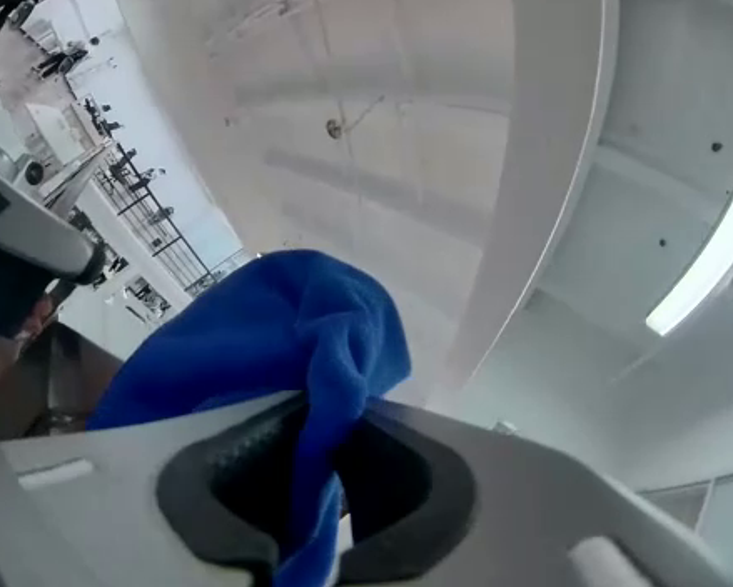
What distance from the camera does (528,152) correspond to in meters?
0.599

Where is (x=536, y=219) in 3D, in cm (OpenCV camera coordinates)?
(54.8, -22.2, 72.4)

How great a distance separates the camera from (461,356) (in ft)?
5.358

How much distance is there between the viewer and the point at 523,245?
0.828 m

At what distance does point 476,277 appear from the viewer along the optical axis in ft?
3.640

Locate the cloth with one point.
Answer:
(259, 337)

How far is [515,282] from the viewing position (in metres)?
0.962

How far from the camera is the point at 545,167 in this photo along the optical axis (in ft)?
1.959

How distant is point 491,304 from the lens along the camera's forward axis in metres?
1.136

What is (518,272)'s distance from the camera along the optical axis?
917mm
